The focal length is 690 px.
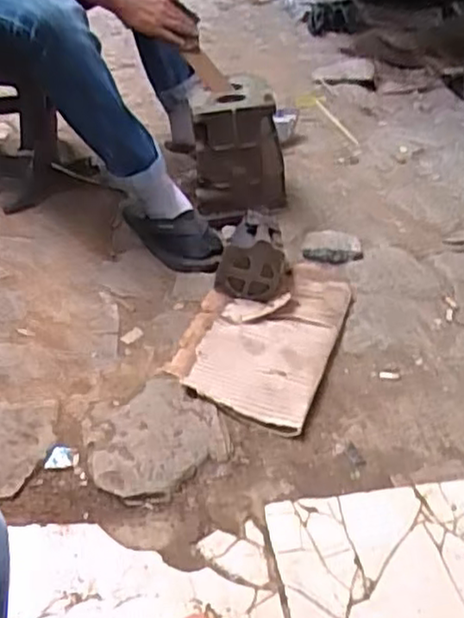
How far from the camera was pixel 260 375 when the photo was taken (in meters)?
1.031

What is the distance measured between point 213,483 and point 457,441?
0.351 metres

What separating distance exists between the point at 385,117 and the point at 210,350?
1131 millimetres

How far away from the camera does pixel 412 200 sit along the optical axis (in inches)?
61.56

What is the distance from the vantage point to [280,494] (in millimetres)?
882

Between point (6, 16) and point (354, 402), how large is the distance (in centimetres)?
74.6

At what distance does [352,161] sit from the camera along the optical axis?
1.710 metres

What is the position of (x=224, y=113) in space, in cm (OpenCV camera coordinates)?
(-1.4, -36.1, 130.3)

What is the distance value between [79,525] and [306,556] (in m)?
0.279

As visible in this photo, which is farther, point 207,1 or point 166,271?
point 207,1

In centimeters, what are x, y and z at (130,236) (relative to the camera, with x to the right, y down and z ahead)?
(-19.8, -14.0, 134.8)

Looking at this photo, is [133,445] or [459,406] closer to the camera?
[133,445]

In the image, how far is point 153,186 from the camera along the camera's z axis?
1340 millimetres

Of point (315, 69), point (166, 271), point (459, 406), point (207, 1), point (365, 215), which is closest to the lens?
point (459, 406)

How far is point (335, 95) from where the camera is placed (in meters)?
2.033

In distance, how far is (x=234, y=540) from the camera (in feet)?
2.709

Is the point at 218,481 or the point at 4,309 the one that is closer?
the point at 218,481

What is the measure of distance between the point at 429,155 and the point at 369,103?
36.3 centimetres

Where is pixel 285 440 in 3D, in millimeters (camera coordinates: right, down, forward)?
(74, 183, 952)

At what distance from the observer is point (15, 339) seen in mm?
1074

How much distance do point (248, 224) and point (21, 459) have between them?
582mm

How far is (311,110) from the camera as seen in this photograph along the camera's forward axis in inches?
74.28

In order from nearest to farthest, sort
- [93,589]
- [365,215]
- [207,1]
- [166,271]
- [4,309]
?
1. [93,589]
2. [4,309]
3. [166,271]
4. [365,215]
5. [207,1]
